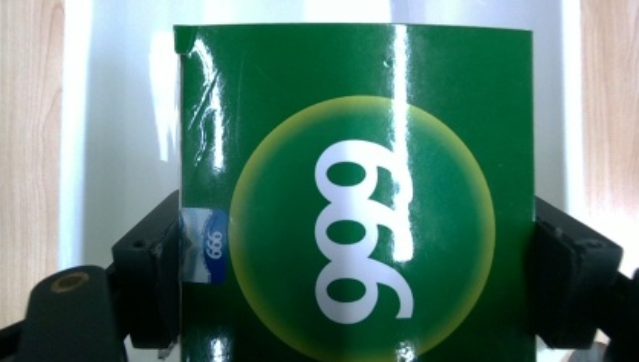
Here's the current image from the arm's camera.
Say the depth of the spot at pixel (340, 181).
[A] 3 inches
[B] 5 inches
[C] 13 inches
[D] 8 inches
A
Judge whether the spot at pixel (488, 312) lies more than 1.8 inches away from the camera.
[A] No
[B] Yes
B
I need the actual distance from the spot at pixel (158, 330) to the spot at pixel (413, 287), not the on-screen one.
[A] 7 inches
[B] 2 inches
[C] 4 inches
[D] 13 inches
B
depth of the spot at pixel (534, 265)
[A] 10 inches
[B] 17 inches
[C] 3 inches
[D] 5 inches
C
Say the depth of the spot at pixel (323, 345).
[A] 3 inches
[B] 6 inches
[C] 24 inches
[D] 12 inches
A
